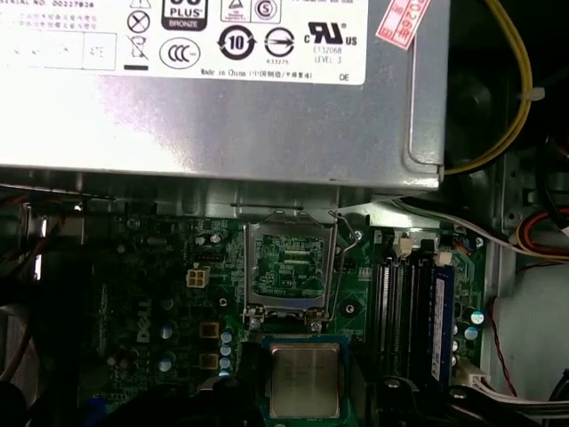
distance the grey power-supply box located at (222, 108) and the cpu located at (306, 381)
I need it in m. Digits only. 0.124
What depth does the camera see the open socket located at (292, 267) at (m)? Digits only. 0.209
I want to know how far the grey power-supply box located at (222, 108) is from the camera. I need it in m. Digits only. 0.067
